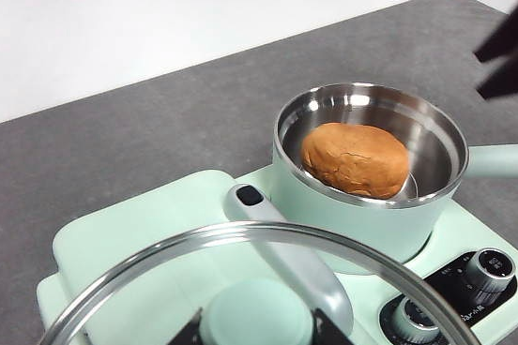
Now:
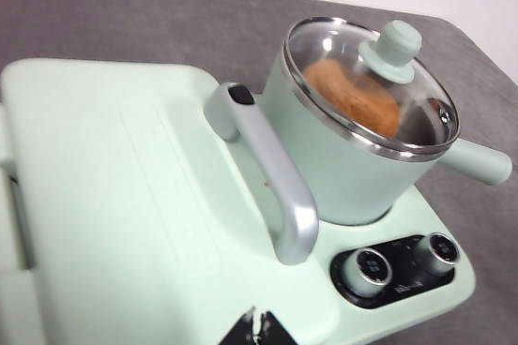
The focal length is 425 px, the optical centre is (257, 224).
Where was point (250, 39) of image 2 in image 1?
[255, 100]
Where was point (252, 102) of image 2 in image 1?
[260, 199]
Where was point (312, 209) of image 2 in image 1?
[339, 292]
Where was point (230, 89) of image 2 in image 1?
[238, 193]
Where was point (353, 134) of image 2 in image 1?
[362, 200]
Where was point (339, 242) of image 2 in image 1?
[384, 291]
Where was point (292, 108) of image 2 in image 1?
[298, 189]
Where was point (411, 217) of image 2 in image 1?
[456, 236]
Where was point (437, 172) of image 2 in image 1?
hidden
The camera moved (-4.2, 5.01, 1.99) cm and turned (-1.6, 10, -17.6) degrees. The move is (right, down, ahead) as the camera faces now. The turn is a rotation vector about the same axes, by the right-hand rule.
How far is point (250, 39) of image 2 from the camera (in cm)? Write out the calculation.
In image 1: (255, 100)
Lens distortion: small
With the camera's turn undone = (255, 100) rotated by (1.6, -10, 17.6) degrees = (221, 80)
Shift in y = 80 - 39 = 41 px
Pixels from centre = 80 - 224 = -144 px
Depth = (focal length · move down - pixels from centre · move ahead) / shift = (425 · 5.01 - (-144) · 1.99) / 41 = (2129.25 - (-286.56)) / 41 = 2415.81 / 41 = 58.9 cm
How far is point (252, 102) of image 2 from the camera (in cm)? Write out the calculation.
In image 1: (260, 199)
Lens distortion: small
With the camera's turn undone = (260, 199) rotated by (1.6, -10, 17.6) degrees = (196, 178)
Shift in y = 178 - 102 = 76 px
Pixels from centre = 178 - 224 = -46 px
Depth = (focal length · move down - pixels from centre · move ahead) / shift = (425 · 5.01 - (-46) · 1.99) / 76 = (2129.25 - (-91.54)) / 76 = 2220.79 / 76 = 29.2 cm
